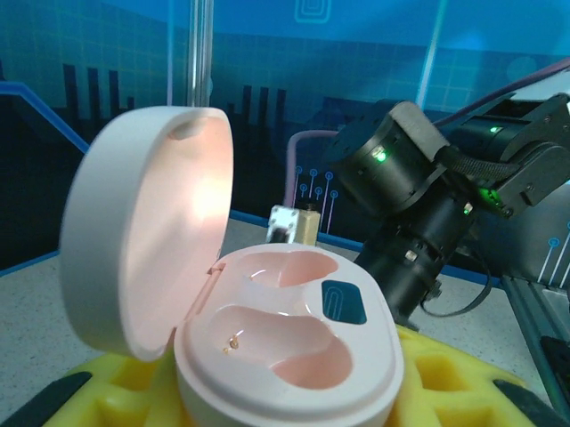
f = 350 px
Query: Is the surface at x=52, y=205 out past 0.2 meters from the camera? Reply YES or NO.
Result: YES.
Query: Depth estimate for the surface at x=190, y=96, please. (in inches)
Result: About 32.5 inches.
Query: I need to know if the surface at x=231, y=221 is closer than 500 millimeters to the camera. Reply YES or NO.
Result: NO.
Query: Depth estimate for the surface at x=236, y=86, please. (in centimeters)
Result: 80.7 centimeters from the camera.
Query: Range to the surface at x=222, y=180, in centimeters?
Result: Its depth is about 9.6 centimeters.
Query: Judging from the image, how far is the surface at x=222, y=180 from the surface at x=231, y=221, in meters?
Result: approx 0.704 meters
